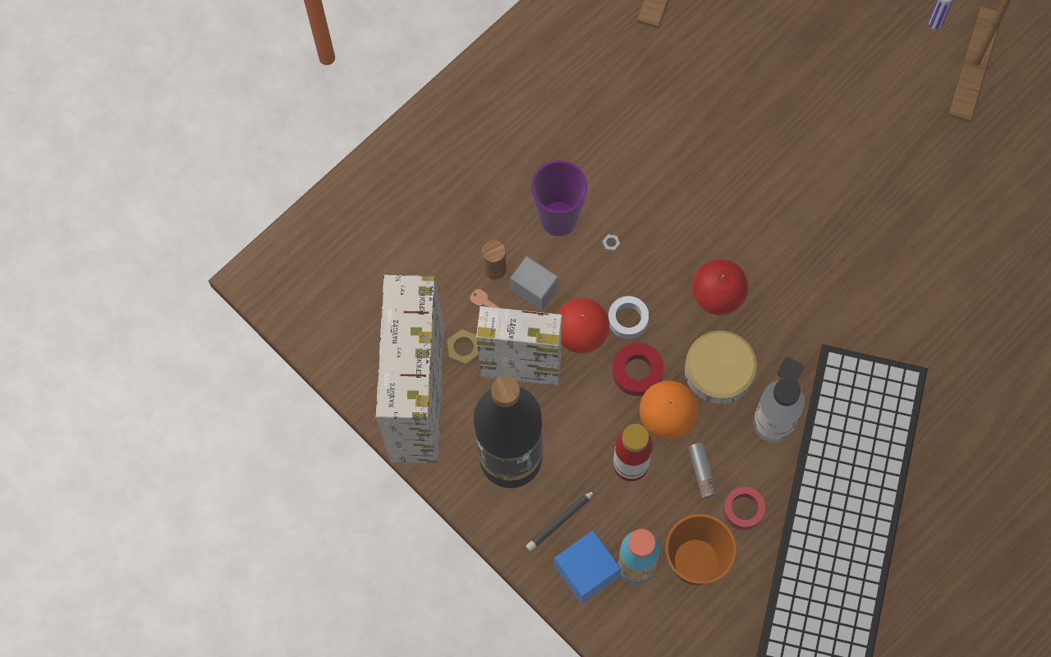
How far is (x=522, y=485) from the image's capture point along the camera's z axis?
7.644 ft

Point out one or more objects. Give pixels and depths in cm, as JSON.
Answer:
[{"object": "can", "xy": [720, 367], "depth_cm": 233.6}, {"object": "battery", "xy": [702, 470], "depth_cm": 231.4}]

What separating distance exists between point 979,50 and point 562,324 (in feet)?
2.096

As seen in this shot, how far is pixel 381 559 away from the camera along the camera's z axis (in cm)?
307.8

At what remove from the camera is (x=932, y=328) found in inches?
93.86

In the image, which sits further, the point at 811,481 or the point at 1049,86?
the point at 1049,86

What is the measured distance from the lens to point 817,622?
2.260 meters

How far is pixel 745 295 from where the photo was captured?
235.7cm

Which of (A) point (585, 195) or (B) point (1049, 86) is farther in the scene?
(B) point (1049, 86)

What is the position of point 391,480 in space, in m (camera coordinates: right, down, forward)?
(-0.216, 0.243, 3.117)

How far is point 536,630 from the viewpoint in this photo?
9.979 ft

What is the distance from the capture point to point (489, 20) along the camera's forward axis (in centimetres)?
336.2

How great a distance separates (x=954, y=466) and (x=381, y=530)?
107.6 centimetres

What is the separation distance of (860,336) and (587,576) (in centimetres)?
46.0

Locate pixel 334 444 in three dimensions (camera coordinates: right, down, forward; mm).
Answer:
(-308, 188, 3136)

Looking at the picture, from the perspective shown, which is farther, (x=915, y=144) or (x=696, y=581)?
(x=915, y=144)

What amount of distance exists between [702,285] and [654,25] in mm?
376

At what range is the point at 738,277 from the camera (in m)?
2.345
